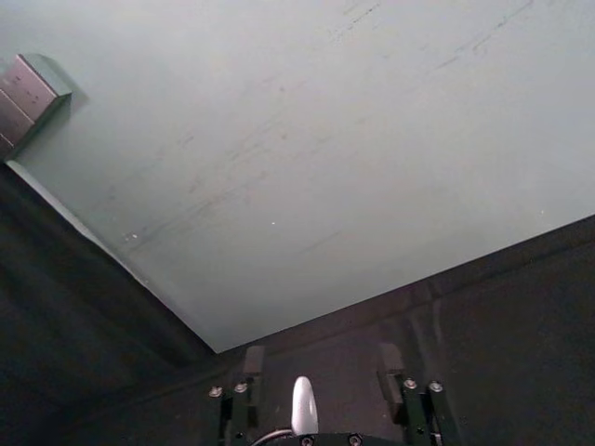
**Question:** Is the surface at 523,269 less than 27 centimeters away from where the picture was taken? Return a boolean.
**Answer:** False

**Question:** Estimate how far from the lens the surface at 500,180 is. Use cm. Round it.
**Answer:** About 66 centimeters.

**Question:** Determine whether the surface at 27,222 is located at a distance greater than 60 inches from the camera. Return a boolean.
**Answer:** False

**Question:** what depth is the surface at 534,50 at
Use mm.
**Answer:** About 549 millimeters.

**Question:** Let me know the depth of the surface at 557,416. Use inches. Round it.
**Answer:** About 10 inches.

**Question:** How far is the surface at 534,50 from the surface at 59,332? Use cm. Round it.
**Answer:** About 108 centimeters.

